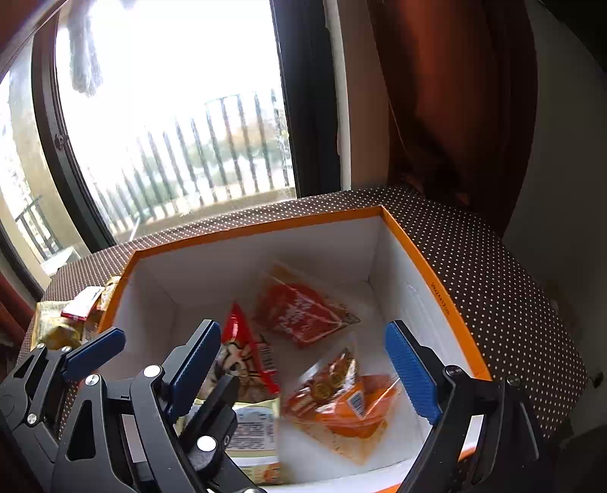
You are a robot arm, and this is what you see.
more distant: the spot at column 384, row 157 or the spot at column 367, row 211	the spot at column 384, row 157
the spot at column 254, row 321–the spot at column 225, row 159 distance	20.2 inches
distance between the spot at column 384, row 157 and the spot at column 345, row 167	4.0 inches
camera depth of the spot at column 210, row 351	3.6 inches
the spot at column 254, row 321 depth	10.4 inches
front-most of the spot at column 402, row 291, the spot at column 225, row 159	the spot at column 402, row 291
